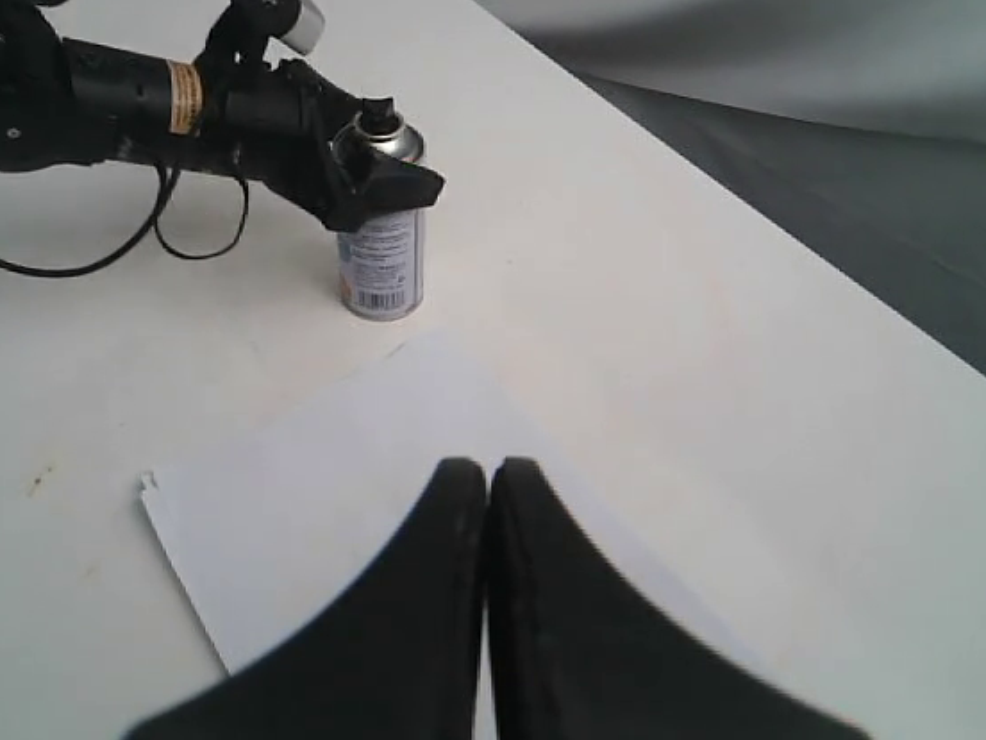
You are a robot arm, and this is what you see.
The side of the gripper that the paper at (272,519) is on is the left.
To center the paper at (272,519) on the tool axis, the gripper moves 0.115 meters left and 0.209 meters down.
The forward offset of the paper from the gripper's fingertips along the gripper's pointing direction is 0.336 meters.
